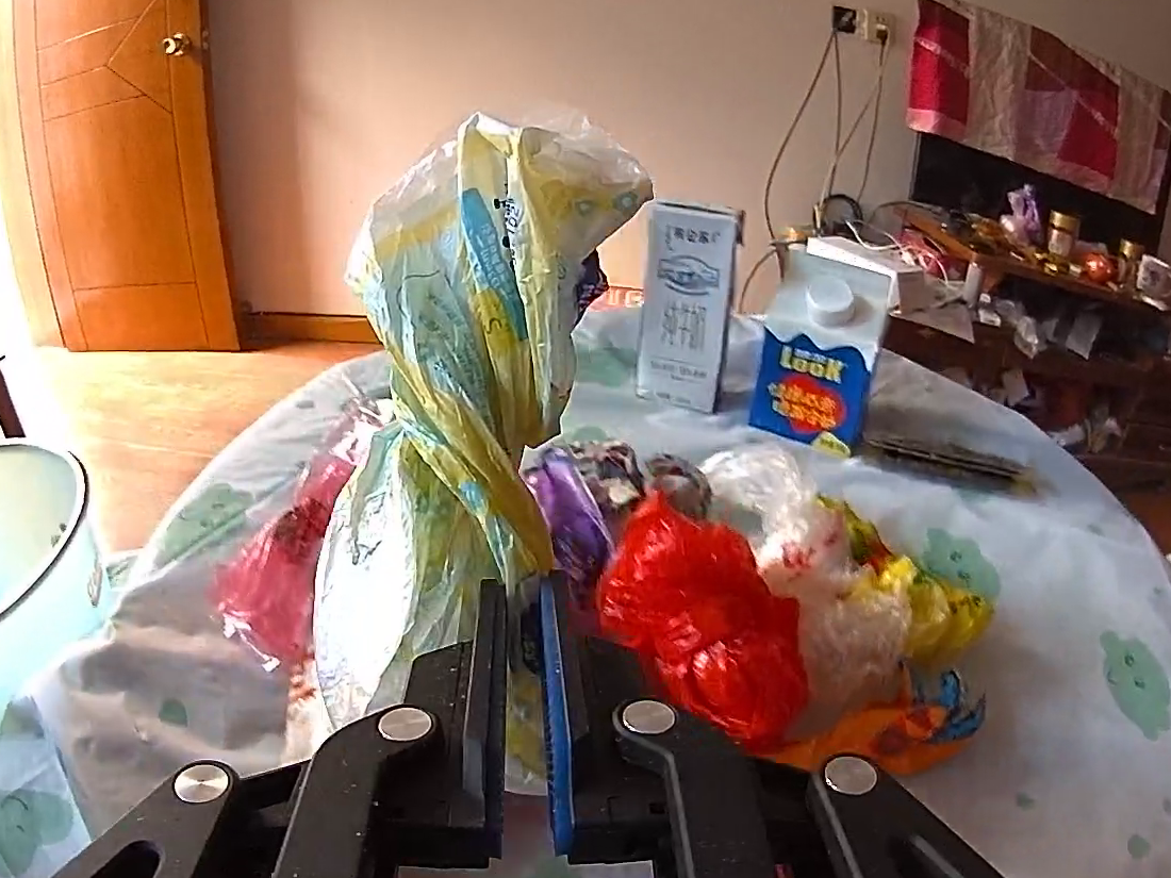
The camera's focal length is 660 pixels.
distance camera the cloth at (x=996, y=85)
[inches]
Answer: 43
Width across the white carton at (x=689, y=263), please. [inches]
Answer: 2
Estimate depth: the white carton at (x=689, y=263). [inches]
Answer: 15
